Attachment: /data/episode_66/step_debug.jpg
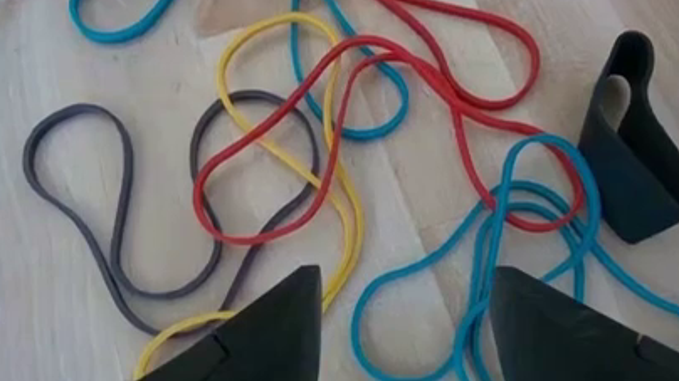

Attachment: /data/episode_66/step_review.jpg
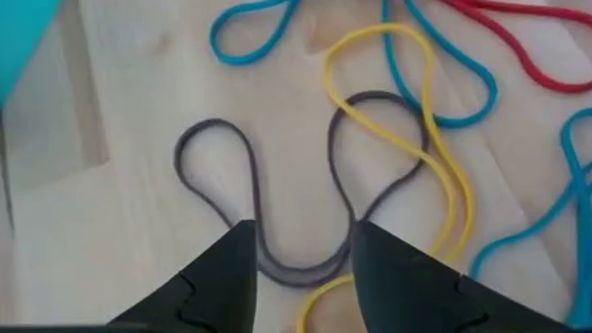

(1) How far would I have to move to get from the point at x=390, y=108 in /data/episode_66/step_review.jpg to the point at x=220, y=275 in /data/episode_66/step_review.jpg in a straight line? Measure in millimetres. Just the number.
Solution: 103
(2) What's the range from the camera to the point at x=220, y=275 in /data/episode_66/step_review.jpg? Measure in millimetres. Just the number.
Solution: 73
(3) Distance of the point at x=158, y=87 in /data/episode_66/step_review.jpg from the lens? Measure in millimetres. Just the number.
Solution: 170
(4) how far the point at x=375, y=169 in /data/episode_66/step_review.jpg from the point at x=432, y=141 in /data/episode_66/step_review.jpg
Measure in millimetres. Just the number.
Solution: 22
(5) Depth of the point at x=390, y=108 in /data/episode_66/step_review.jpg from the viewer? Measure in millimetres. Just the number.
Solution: 156
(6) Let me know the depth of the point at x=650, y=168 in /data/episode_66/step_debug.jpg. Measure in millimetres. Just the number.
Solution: 141
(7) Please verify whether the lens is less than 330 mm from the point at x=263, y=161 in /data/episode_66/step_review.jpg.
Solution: yep
